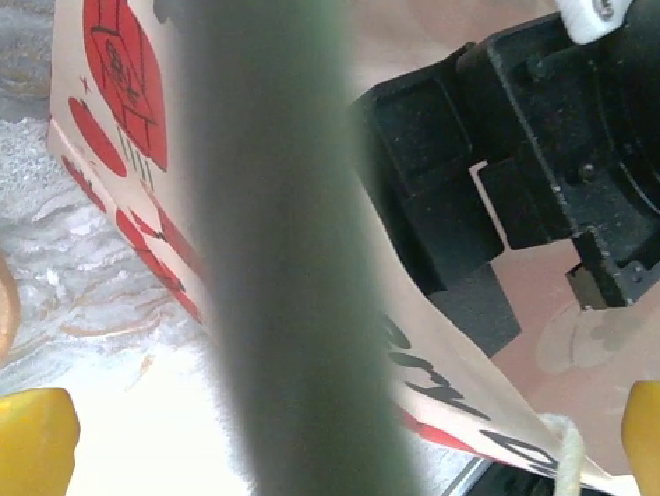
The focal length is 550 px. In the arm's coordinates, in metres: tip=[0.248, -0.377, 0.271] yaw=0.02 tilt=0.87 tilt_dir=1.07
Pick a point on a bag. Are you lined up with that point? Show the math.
Bag: at (119, 101)
Going straight down, the gripper lands at: (119, 380)
Offset right in the image ≈ -0.034 m
Offset up in the image ≈ 0.086 m
Image right, in the arm's axes = (cos(yaw), sin(yaw)) = (cos(0.02), sin(0.02)) = (1.000, 0.020)
Image up, in the arm's axes = (-sin(yaw), cos(yaw)) = (-0.020, 1.000)
Move = offset right × image right + offset up × image up = -0.034 × (1.000, 0.020) + 0.086 × (-0.020, 1.000) = (-0.036, 0.085) m
Target = tip + move = (0.248, -0.377) + (-0.036, 0.085) = (0.212, -0.292) m
Length of the move = √((-0.036)² + 0.085²) = 0.092 m
Lined up (within 0.02 m)? 0.092 ≥ 0.02, so no
